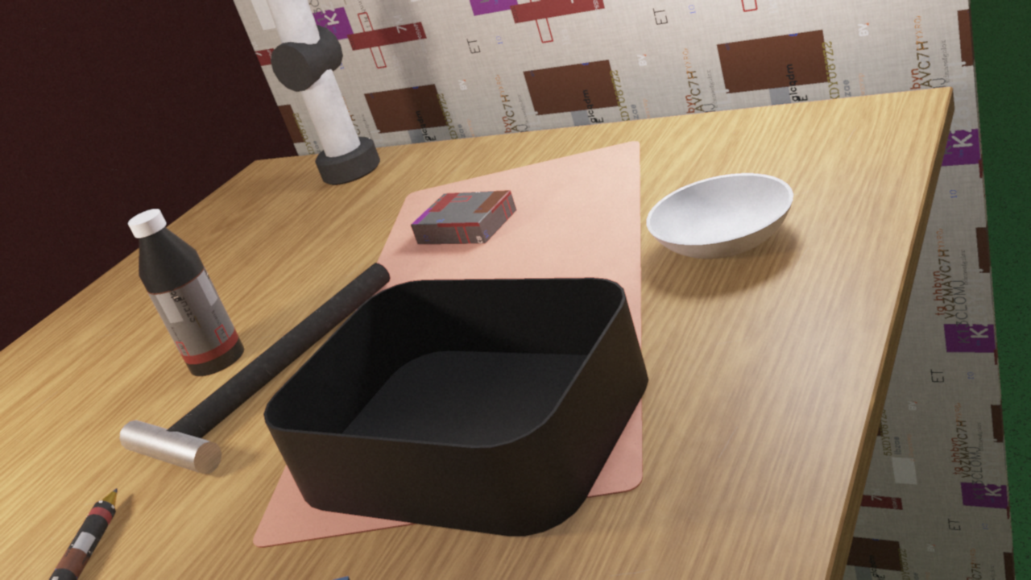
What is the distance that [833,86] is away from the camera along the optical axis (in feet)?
4.050

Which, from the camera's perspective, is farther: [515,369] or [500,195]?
[500,195]

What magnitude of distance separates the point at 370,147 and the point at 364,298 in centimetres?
39.7

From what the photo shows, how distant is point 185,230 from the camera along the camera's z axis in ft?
4.525

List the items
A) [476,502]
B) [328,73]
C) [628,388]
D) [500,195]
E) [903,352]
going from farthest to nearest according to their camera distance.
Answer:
1. [903,352]
2. [328,73]
3. [500,195]
4. [628,388]
5. [476,502]

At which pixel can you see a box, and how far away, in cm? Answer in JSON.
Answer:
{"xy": [464, 217], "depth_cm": 107.6}

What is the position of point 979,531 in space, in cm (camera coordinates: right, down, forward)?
(68.3, 35.5, 150.8)

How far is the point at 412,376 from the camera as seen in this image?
0.873 metres

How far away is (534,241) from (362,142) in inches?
16.93

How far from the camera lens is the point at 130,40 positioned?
10.280 ft

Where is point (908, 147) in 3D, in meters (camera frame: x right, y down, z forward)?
(0.376, -0.136, 0.983)

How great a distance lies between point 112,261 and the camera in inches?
124.50

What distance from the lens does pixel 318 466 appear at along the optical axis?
2.368 ft

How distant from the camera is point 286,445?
0.726m

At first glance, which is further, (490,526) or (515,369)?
(515,369)

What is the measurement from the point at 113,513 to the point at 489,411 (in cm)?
31.4

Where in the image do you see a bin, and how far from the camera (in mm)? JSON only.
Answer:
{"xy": [465, 394], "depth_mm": 826}

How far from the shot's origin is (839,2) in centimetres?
117.7

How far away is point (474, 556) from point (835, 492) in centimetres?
23.1
